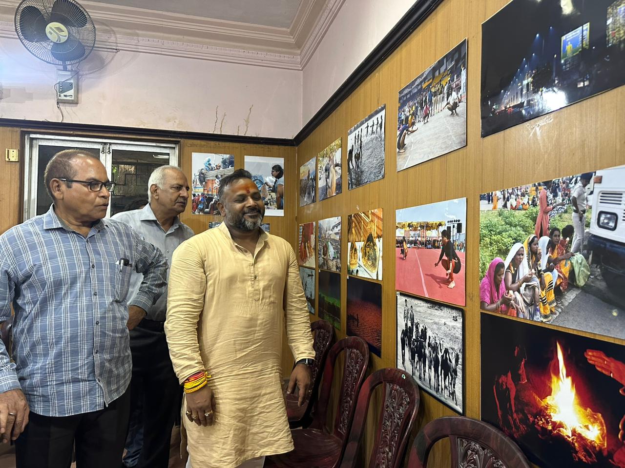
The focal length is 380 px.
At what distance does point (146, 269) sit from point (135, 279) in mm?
418

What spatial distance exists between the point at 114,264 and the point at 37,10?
2512 mm

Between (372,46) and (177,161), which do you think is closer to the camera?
(372,46)

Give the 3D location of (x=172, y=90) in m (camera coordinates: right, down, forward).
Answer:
(-1.26, -1.29, 3.46)

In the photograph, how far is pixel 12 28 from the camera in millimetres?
3121

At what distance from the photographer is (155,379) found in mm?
2275

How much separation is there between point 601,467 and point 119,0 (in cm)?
388

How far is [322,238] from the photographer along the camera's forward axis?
2768 mm

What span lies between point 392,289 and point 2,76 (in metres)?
3.56

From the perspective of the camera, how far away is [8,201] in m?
3.09

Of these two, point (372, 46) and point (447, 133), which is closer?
point (447, 133)

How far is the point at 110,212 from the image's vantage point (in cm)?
333

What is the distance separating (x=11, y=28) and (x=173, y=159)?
5.21 feet

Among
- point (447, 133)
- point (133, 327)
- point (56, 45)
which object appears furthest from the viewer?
point (56, 45)

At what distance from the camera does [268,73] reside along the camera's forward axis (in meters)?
3.68

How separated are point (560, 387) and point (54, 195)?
70.9 inches

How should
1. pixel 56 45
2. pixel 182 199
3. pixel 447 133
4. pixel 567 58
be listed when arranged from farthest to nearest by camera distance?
pixel 56 45 → pixel 182 199 → pixel 447 133 → pixel 567 58

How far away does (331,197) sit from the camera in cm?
260

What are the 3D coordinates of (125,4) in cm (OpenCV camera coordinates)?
(-151, -185, 308)

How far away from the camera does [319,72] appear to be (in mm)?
3133

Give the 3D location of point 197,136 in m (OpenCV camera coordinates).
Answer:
(-1.04, -0.89, 3.48)

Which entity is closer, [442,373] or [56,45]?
[442,373]

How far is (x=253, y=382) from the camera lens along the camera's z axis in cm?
163
